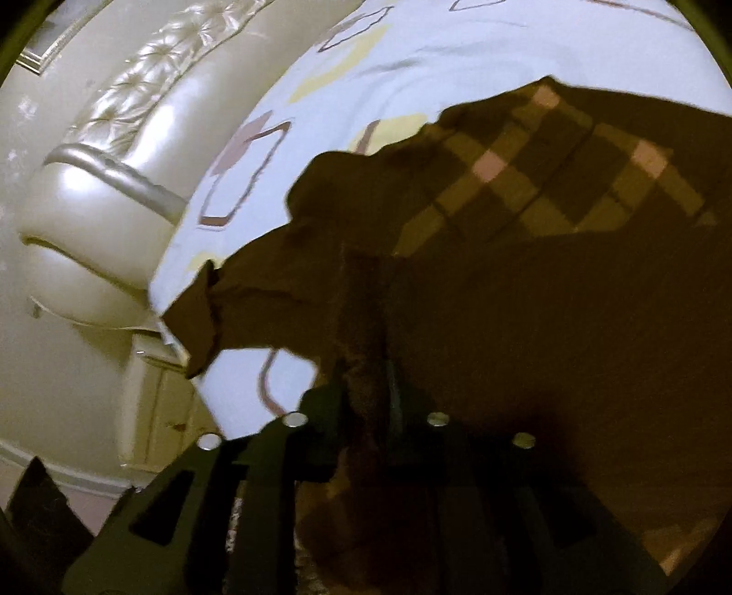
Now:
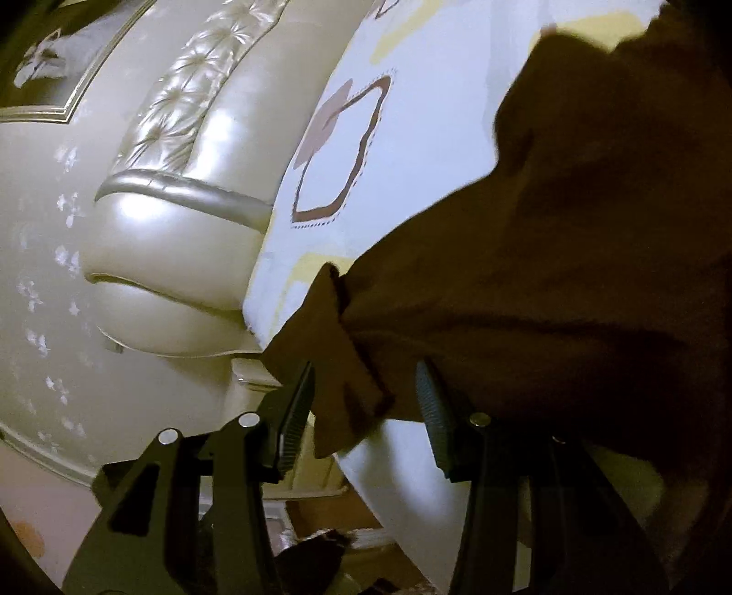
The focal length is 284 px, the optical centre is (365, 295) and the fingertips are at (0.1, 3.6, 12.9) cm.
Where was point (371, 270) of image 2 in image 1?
[228, 265]
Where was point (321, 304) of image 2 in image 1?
[200, 284]
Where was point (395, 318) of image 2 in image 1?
[231, 294]
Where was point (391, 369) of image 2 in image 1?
[227, 320]
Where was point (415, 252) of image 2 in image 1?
[248, 262]
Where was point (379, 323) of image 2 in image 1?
[222, 295]
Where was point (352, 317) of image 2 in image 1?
[212, 291]
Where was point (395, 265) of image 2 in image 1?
[238, 267]
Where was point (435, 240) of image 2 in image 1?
[257, 257]
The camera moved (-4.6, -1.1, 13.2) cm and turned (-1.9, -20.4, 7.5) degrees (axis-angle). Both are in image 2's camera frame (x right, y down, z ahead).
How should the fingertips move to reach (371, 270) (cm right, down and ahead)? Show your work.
Match in image 1: (228, 265)
Lens distortion: too large to triangulate
Depth by eye: about 15.9 cm
Right of the camera = (x - centre x) * depth / focal length = (371 - 365) * 15.9 / 284 = 0.3 cm
Down from the camera = (y - centre y) * depth / focal length = (270 - 295) * 15.9 / 284 = -1.4 cm
From the fingertips = (right, down, depth) - fingertips = (0.3, -1.4, 15.9) - (0.1, 3.6, 12.9) = (0.2, -5.0, 3.0) cm
If I closed now, would that point be between the fingertips? no
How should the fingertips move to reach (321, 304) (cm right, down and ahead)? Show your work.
Match in image 1: (200, 284)
Lens distortion: too large to triangulate
Depth by eye: about 18.3 cm
Right of the camera = (x - centre x) * depth / focal length = (321 - 365) * 18.3 / 284 = -2.8 cm
Down from the camera = (y - centre y) * depth / focal length = (304 - 295) * 18.3 / 284 = 0.6 cm
From the fingertips = (right, down, depth) - fingertips = (-2.8, 0.6, 18.3) - (0.1, 3.6, 12.9) = (-2.9, -3.0, 5.4) cm
If I closed now, would that point be between the fingertips? no
